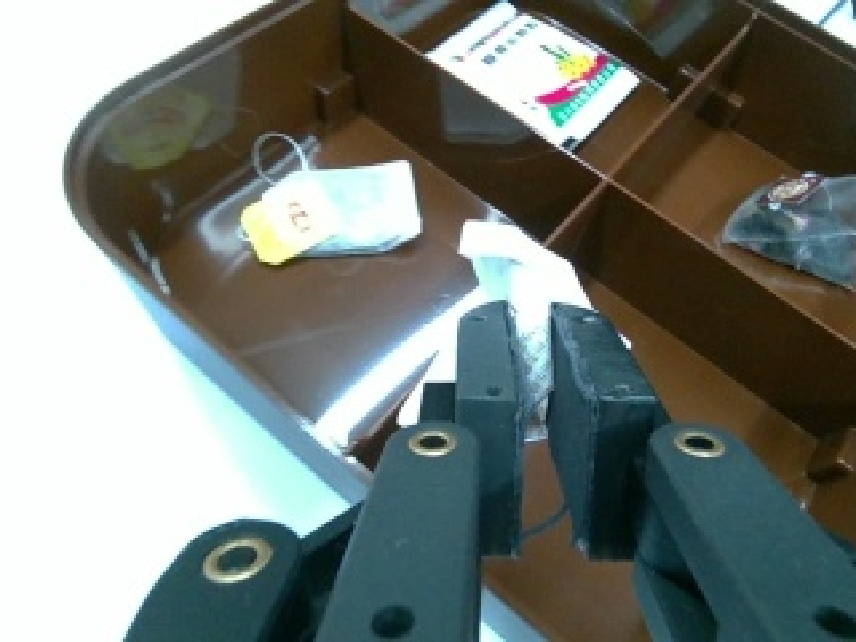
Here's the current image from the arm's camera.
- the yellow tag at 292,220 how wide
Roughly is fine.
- 0.03m
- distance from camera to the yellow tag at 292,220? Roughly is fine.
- 0.22m
